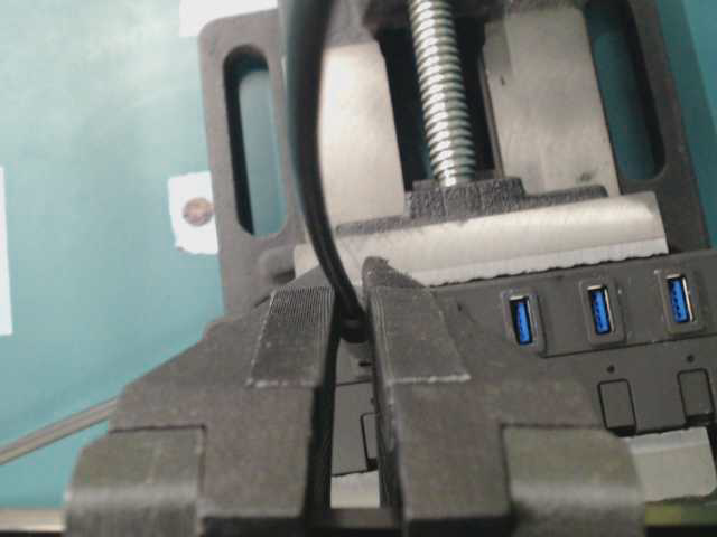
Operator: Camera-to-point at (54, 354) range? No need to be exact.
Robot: It's roughly 10 inches from the lens.
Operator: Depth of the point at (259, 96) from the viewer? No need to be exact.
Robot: Roughly 11 inches from the viewpoint.
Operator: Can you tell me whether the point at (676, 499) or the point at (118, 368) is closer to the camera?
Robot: The point at (676, 499), I think.
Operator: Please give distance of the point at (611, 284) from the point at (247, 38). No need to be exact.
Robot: About 6 inches.
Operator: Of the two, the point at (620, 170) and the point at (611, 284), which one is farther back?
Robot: The point at (620, 170) is deeper.
